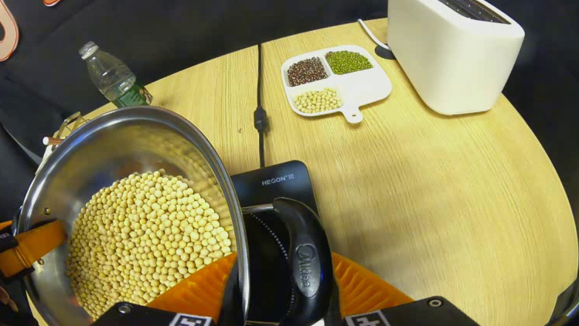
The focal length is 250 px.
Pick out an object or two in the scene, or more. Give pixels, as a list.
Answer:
- induction cooktop (277, 190)
- smooth matt white toaster (450, 44)

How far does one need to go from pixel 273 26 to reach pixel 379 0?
265 millimetres

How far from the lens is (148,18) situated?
36.8 centimetres

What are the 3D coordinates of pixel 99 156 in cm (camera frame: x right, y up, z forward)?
(-19.3, 0.4, 19.8)

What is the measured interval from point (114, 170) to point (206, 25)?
412 mm

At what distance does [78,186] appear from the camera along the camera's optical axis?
0.642ft

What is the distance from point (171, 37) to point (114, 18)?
0.15 meters

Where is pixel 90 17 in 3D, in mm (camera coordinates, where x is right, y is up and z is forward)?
(-407, 331, 291)

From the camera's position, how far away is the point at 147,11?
347 mm

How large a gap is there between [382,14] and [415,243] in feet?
1.84

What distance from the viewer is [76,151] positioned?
184 millimetres

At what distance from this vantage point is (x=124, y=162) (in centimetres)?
21.2

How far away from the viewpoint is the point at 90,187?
206 millimetres

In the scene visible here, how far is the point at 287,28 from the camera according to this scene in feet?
1.59

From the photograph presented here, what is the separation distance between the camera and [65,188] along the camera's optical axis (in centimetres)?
18.5
